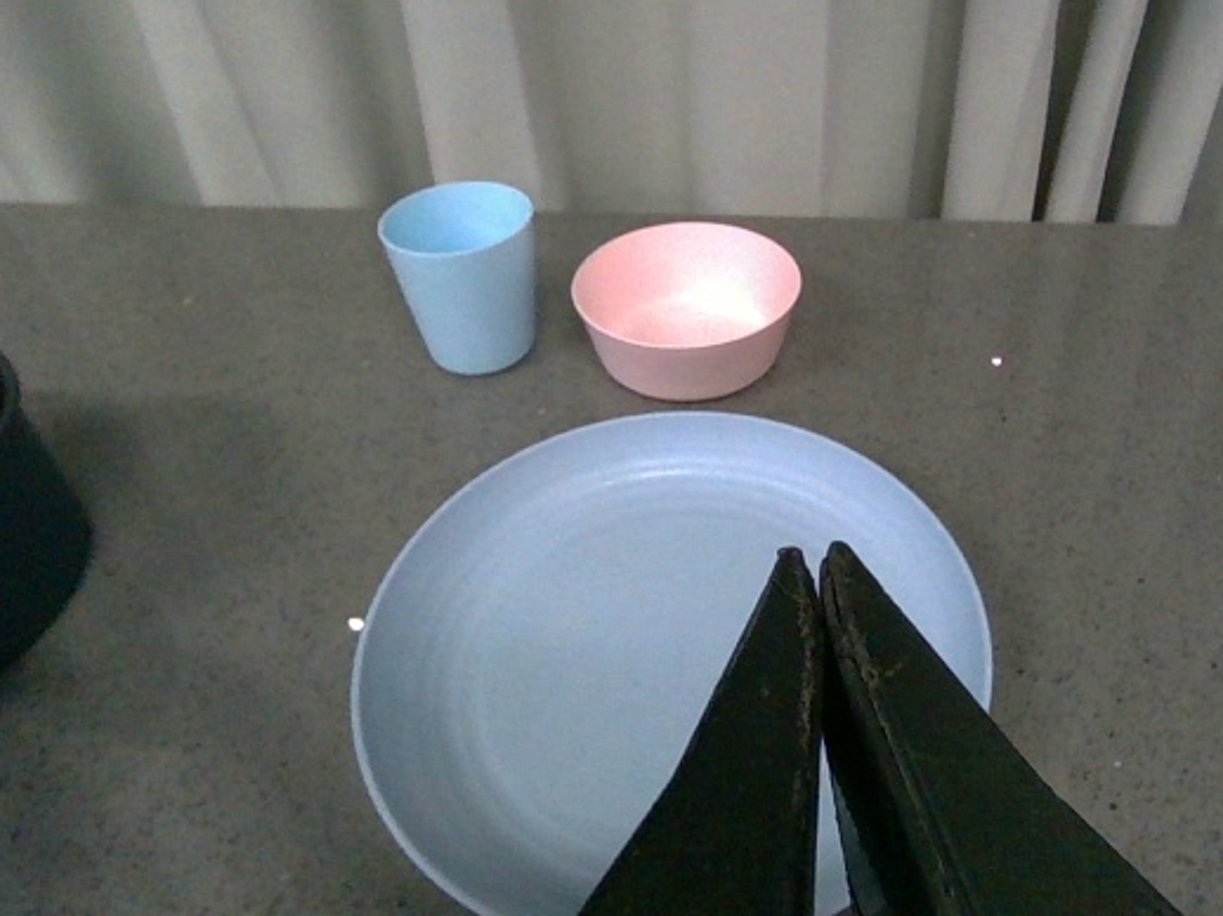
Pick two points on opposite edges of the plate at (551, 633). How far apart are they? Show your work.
Actual size ≈ 22.3 cm
Edges: (363, 775), (915, 496)
Size in pixels = √((915 − 363)² + (775 − 496)²) = 619 px
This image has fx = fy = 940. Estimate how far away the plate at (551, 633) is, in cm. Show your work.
Depth = focal length × actual size / size in pixels = 940 × 22.3 / 619 = 33.9 cm
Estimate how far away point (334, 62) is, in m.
0.611
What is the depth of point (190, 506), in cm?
42.9
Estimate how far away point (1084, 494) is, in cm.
43.1
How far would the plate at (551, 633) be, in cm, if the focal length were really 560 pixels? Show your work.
Depth = focal length × actual size / size in pixels = 560 × 22.3 / 619 = 20.2 cm
